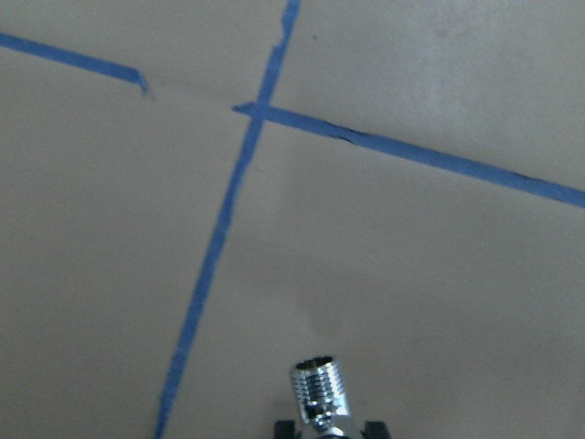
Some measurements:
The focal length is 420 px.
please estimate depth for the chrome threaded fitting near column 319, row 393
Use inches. About 7.1 in.
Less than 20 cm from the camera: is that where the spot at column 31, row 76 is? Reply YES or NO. NO
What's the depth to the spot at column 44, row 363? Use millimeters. It's about 299 mm away.
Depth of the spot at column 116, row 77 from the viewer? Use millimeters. Close to 315 mm.
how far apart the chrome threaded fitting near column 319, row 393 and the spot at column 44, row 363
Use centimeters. Just about 22.4 cm.
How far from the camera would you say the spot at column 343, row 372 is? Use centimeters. Estimated at 27.0 cm.
